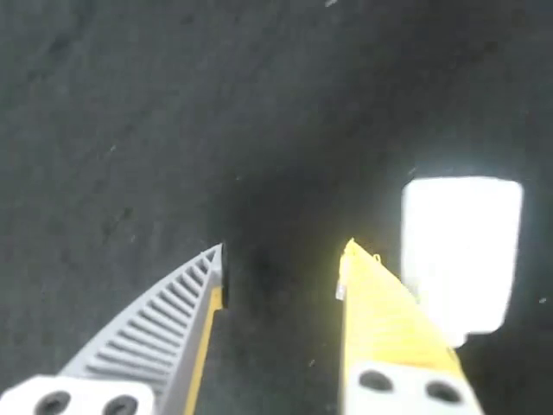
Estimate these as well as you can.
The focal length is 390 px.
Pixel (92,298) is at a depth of 143 mm.
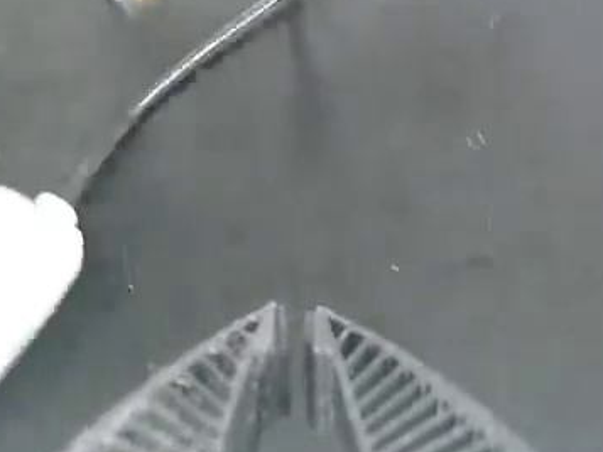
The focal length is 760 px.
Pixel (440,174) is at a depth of 244 mm.
